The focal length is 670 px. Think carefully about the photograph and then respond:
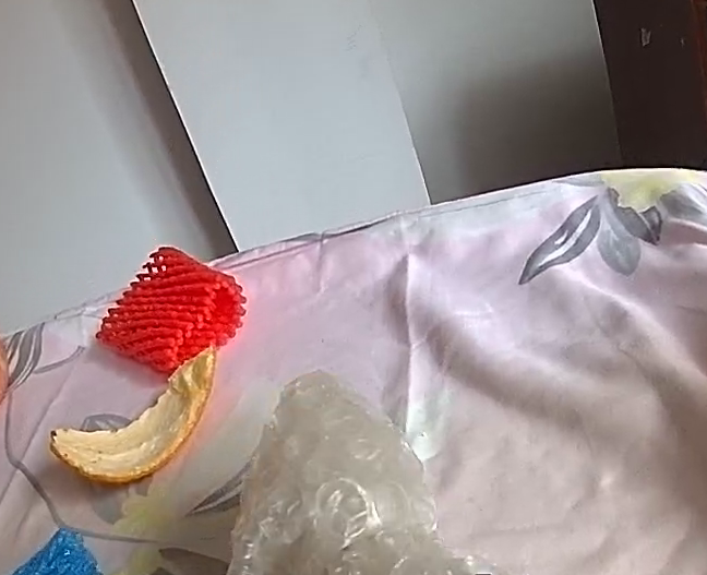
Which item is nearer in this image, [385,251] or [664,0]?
[385,251]

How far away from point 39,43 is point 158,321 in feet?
2.33

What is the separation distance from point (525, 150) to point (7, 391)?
1.05 m

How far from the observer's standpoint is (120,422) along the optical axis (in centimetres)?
30.8

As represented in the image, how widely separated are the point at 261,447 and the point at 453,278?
0.552ft

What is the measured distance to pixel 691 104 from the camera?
69.2 centimetres

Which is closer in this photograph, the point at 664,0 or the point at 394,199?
the point at 664,0

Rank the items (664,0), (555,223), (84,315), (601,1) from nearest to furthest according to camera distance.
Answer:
1. (555,223)
2. (84,315)
3. (664,0)
4. (601,1)

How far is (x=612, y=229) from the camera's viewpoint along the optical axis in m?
0.30

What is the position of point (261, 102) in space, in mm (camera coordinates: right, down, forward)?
(-120, -242, 844)

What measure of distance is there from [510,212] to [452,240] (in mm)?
32

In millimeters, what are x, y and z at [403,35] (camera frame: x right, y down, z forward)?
(76, -436, 1097)

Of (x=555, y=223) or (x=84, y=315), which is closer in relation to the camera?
(x=555, y=223)

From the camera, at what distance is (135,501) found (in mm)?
253

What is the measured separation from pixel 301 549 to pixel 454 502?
0.253ft

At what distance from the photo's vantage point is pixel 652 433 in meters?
0.19

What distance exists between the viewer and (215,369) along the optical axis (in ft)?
0.95

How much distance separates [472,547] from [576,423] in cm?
5.6

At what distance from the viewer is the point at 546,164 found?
125.5 cm

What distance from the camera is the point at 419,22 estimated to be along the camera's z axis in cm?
109.3

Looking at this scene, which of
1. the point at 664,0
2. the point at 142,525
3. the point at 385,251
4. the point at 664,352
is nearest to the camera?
the point at 664,352

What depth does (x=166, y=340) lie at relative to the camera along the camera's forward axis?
1.033ft

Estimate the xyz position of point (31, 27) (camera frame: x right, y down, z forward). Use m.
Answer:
(-0.449, -0.383, 0.819)
